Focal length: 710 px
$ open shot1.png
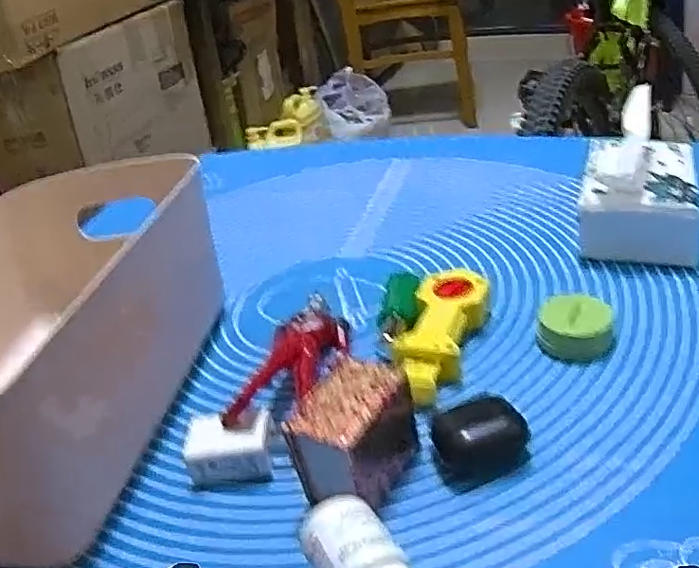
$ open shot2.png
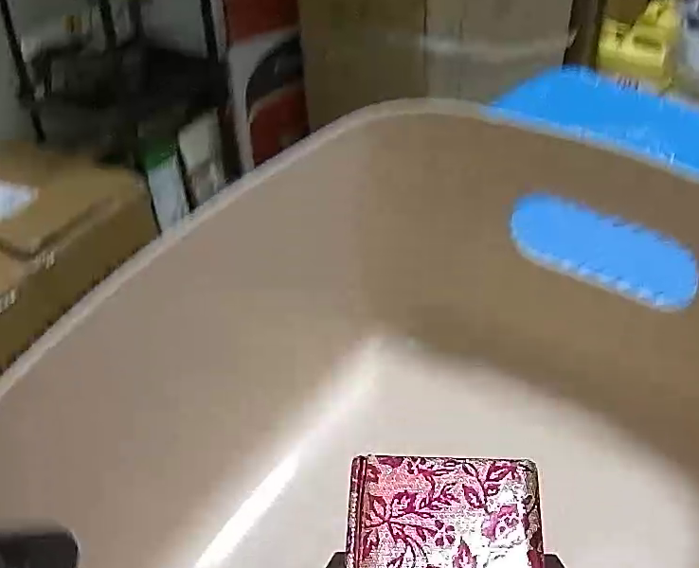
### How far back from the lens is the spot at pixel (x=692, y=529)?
Somewhere near 245 mm.

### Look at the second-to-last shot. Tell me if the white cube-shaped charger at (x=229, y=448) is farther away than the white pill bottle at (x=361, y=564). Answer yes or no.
Yes.

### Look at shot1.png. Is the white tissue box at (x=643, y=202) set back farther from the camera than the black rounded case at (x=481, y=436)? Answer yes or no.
Yes.

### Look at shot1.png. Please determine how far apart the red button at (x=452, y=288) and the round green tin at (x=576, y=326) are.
Estimated: 87 mm.

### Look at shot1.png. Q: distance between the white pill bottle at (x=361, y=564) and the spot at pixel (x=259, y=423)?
That's roughly 128 mm.

